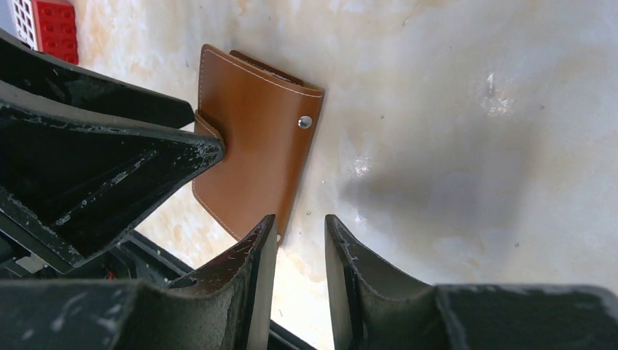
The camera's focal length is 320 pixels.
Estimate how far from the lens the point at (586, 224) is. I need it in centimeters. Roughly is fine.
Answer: Somewhere near 10 cm.
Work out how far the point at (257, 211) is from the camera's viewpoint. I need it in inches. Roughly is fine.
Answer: I'd say 7 in.
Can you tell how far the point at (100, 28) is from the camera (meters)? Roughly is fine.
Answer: I'd estimate 0.30 m.
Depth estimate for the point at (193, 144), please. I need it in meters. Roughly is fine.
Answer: I'd estimate 0.15 m.
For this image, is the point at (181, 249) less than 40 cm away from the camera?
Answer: yes
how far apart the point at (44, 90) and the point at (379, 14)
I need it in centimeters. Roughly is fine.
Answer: I'd say 16 cm.
